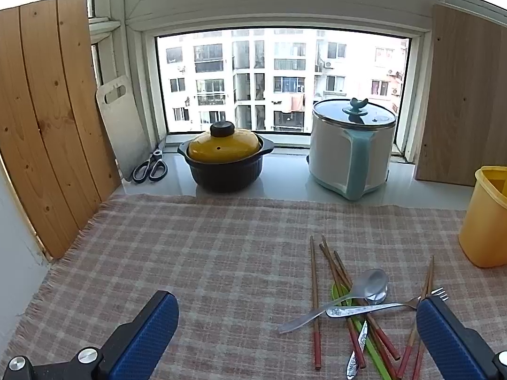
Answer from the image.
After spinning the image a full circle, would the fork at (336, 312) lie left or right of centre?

right

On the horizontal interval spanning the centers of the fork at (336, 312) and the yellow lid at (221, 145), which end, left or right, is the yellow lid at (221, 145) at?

left

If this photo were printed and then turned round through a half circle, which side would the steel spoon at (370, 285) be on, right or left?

left

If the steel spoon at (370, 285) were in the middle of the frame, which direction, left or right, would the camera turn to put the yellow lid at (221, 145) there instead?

left

